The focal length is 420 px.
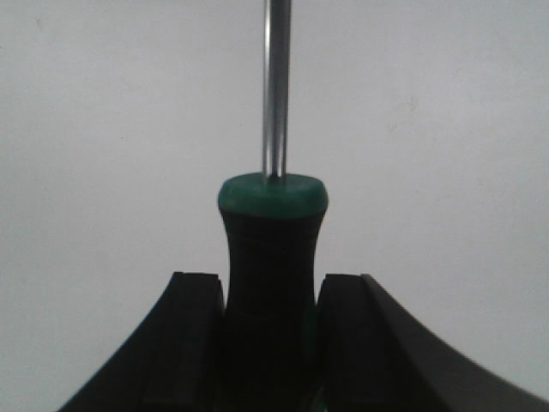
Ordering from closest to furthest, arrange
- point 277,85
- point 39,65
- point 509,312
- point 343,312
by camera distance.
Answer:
1. point 343,312
2. point 277,85
3. point 509,312
4. point 39,65

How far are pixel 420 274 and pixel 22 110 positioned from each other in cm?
34.0

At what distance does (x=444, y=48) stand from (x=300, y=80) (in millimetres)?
121

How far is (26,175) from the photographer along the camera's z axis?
33.8 cm

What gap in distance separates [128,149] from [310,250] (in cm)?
27.7

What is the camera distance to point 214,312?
9.0 centimetres

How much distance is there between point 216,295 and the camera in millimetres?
94

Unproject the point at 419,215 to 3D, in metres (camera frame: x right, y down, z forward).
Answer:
(0.111, 0.018, 0.323)

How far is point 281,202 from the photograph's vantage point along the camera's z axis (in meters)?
0.090

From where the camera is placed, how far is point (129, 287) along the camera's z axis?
318 mm

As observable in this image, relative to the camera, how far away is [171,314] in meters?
0.087

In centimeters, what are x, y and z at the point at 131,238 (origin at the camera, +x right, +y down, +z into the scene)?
(-10.8, 3.5, 32.5)

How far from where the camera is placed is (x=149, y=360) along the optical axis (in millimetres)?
75

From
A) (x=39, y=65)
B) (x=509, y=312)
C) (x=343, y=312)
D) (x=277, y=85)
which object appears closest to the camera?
(x=343, y=312)

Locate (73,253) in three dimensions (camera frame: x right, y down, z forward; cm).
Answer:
(-15.1, 4.7, 32.4)

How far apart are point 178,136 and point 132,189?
56mm

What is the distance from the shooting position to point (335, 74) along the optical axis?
1.145 feet

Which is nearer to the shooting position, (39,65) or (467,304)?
(467,304)

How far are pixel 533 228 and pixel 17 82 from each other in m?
0.424

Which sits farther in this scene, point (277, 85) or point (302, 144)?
point (302, 144)

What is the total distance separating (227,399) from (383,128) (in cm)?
27.9

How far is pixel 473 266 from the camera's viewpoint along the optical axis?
1.028 feet

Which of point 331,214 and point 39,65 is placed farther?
point 39,65
